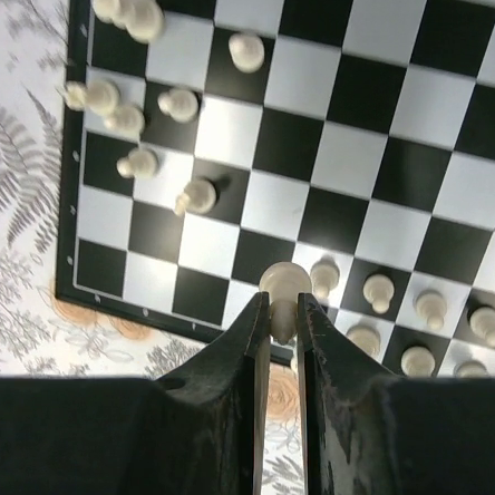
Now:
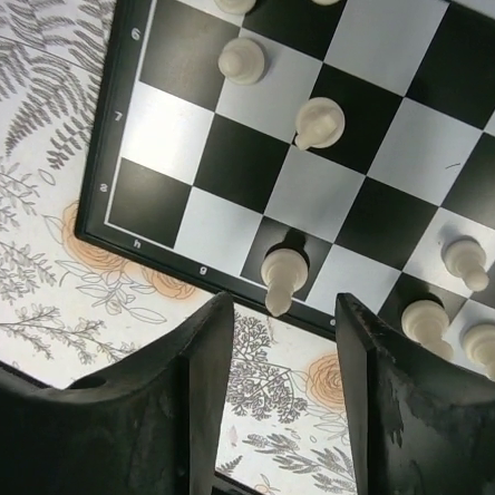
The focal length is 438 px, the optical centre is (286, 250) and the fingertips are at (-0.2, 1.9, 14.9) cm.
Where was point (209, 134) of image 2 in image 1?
[131, 214]
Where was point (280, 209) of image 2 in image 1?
[188, 259]
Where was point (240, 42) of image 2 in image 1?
[139, 153]
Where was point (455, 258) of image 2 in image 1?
[315, 278]
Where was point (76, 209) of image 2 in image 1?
[55, 278]
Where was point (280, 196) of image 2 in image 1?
[186, 250]
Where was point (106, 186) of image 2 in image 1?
[71, 259]
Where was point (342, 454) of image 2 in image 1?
[292, 461]
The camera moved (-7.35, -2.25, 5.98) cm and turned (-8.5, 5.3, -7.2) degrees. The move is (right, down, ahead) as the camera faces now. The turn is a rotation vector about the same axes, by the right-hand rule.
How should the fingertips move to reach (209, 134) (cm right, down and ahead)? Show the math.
Match in image 1: (131, 214)
Lens distortion: small
With the camera's turn undone = (131, 214) rotated by (8.5, -5.3, 7.2) degrees = (89, 121)
Parallax in x = 89 − 209 = -120 px
Pixels from centre = 89 − 286 = -197 px
Depth = (focal length × move right − pixels from centre × move ahead) / parallax = (438 × (-7.35) − (-197) × 5.98) / (-120) = (-3219.3 − (-1178.06)) / (-120) = -2041.24 / (-120) = 17.0 cm
Right of the camera = (x − centre x) × depth / focal length = (209 − 286) × 17.0 / 438 = -3.0 cm
Down from the camera = (y − centre y) × depth / focal length = (134 − 250) × 17.0 / 438 = -4.5 cm
Offset = (right, down, depth) − fingertips = (-3.0, -4.5, 17.0) − (-0.2, 1.9, 14.9) = (-2.8, -6.4, 2.1) cm
Would closing now pinch that exact spot? no
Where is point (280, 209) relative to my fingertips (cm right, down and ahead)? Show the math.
Match in image 1: (188, 259)
Lens distortion: small
With the camera's turn undone = (188, 259) rotated by (8.5, -5.3, 7.2) degrees = (147, 178)
Parallax in x = 147 − 280 = -133 px
Pixels from centre = 147 − 286 = -139 px
Depth = (focal length × move right − pixels from centre × move ahead) / parallax = (438 × (-7.35) − (-139) × 5.98) / (-133) = (-3219.3 − (-831.22)) / (-133) = -2388.08 / (-133) = 18.0 cm
Right of the camera = (x − centre x) × depth / focal length = (280 − 286) × 18.0 / 438 = -0.2 cm
Down from the camera = (y − centre y) × depth / focal length = (209 − 250) × 18.0 / 438 = -1.7 cm
Offset = (right, down, depth) − fingertips = (-0.2, -1.7, 18.0) − (-0.2, 1.9, 14.9) = (0.0, -3.6, 3.1) cm
Would closing now pinch that exact spot? no
